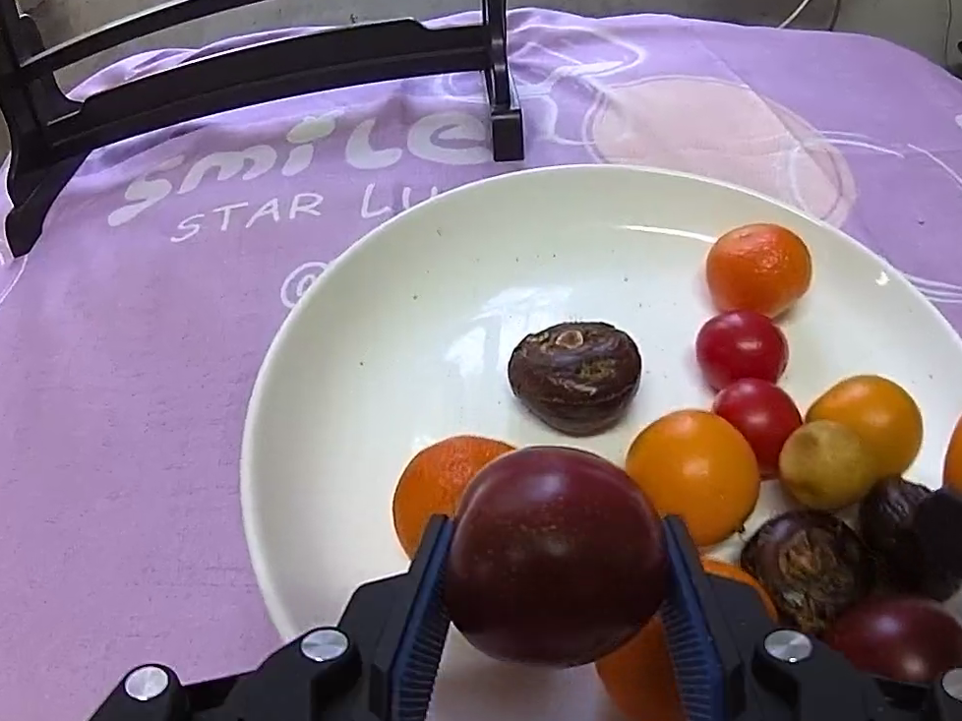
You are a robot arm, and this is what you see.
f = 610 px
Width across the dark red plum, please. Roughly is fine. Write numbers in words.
thirty-five millimetres
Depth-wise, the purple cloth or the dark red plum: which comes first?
the dark red plum
